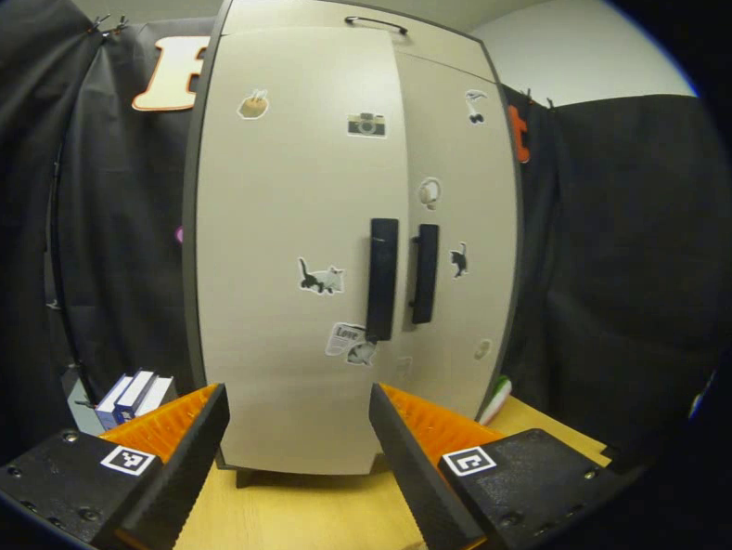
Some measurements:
For this image, determine the depth of the spot at pixel (246, 254). Reply in plain English.

The spot at pixel (246, 254) is at a depth of 31 cm.

Depth to the spot at pixel (316, 57), please. Reply in plain English.

In camera coordinates, the spot at pixel (316, 57) has a depth of 28 cm.

how far past the spot at pixel (327, 112) is the spot at pixel (468, 71), depth-wise
Reply in plain English.

Depth-wise, the spot at pixel (468, 71) exceeds the spot at pixel (327, 112) by 11 cm.

Which one's nearer, the spot at pixel (499, 317) or the spot at pixel (335, 75)? Reply in plain English.

Of the two, the spot at pixel (499, 317) and the spot at pixel (335, 75), the one nearest the camera is the spot at pixel (335, 75).

Determine whether the spot at pixel (332, 464) is positioned at a distance of less than 30 cm from the camera.

No

Distance of the spot at pixel (335, 75) relative to the spot at pixel (316, 57)? Reply in plain English.

The 3D distance between the spot at pixel (316, 57) and the spot at pixel (335, 75) comes to 4 cm.

How distant is the spot at pixel (468, 71) from the spot at pixel (327, 112)? Reply in plain English.

Between the spot at pixel (327, 112) and the spot at pixel (468, 71), the distance is 35 cm.

